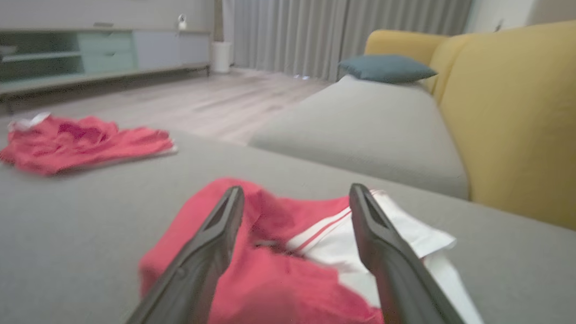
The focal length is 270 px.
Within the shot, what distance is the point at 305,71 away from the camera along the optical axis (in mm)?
3867

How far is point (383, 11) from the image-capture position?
324.9 centimetres

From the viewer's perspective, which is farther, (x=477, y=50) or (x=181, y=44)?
(x=181, y=44)

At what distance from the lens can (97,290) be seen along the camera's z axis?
0.728 ft

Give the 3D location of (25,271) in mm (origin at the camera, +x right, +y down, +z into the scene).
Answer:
(-242, 100, 235)

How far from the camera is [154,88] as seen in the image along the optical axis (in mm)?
2491

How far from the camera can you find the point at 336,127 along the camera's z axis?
0.717m

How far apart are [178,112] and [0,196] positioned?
1665 mm

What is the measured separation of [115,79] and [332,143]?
2.762m

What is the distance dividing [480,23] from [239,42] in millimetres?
3085

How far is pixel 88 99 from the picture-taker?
2.017m

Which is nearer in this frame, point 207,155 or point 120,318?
point 120,318

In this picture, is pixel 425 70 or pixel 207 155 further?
pixel 425 70

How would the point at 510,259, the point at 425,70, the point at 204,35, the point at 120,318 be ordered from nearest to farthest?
the point at 120,318 < the point at 510,259 < the point at 425,70 < the point at 204,35

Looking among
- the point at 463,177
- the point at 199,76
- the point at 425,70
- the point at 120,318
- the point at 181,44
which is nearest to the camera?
the point at 120,318

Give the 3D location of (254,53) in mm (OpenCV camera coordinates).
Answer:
(-505, -1628, 4089)

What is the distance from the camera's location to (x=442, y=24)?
120.14 inches

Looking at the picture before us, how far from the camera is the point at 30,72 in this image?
5.694ft

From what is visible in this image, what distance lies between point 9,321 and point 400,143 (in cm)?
70.0

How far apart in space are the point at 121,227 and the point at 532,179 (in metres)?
0.641

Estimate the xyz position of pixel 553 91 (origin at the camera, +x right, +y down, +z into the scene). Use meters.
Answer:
(0.438, -0.118, 0.420)

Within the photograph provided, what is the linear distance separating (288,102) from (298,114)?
5.516ft

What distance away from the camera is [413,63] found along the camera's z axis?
1646 millimetres
